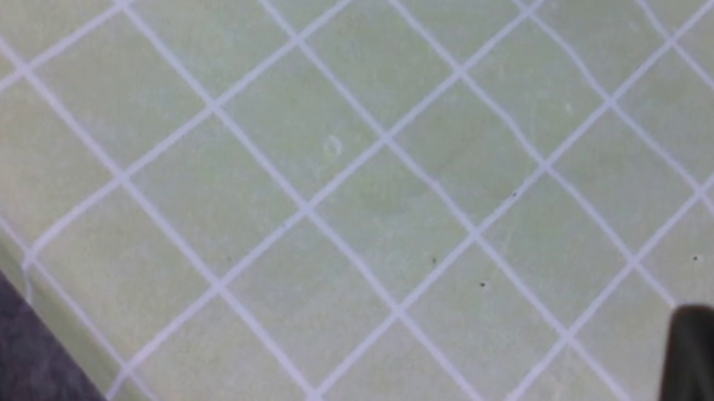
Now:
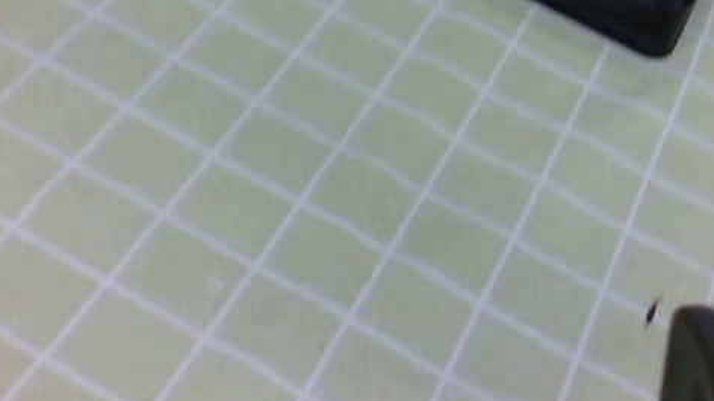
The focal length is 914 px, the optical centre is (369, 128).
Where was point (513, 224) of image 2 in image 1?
[705, 174]
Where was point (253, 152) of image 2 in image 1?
out of view
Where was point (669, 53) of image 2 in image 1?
out of view
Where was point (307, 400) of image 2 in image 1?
[401, 318]
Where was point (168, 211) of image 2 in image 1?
[303, 37]
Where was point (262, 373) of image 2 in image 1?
[360, 270]
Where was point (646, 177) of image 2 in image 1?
out of view
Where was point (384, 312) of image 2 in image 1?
[520, 239]
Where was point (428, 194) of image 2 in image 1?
[616, 106]
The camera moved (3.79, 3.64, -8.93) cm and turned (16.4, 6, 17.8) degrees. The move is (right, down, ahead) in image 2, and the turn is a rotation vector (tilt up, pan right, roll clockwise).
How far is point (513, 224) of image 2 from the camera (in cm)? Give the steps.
In image 1: (705, 174)
Lens distortion: small
With the camera's turn undone = (705, 174) rotated by (-16.4, -6, -17.8) degrees = (651, 343)
Parallax in x = 651 - 513 = 138 px
Pixels from centre = 651 - 369 = 282 px
Depth = (focal length * move right - pixels from centre * move ahead) / parallax = (914 * 3.79 - 282 * (-8.93)) / 138 = (3464.06 - (-2518.26)) / 138 = 5982.32 / 138 = 43.4 cm
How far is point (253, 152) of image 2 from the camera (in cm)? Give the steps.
In image 1: out of view, so can't triangulate
Estimated depth: about 43.5 cm
